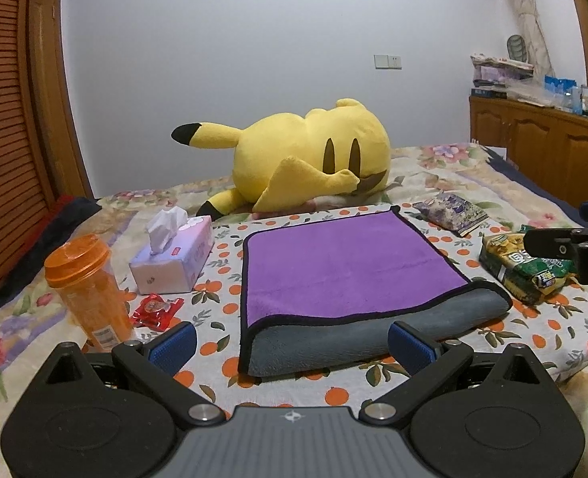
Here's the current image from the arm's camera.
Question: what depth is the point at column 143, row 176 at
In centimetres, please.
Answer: 168.5 cm or so.

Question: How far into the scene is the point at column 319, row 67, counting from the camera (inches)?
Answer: Roughly 59.2 in from the viewpoint.

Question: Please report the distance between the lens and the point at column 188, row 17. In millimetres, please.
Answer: About 1284 mm.

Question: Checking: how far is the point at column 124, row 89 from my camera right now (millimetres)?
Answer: Estimated at 1423 mm.

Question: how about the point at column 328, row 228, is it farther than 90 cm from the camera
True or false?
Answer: False.

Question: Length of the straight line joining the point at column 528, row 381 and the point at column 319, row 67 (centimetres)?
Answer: About 177.0 cm apart.

